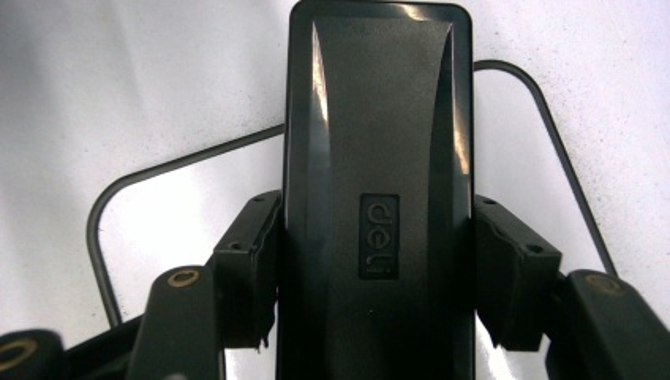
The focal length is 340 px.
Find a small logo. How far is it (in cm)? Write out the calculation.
Position in the image: (378, 220)
Endpoints: (378, 195), (378, 277)
Size in pixels = 277 - 195 = 82 px
Actual size ≈ 1.8 cm
Distance = focal length · actual size / size in pixels = 340 · 1.8 / 82 = 7.5 cm
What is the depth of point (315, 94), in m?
0.079
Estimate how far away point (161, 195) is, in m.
0.113
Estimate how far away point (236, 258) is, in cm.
6.1
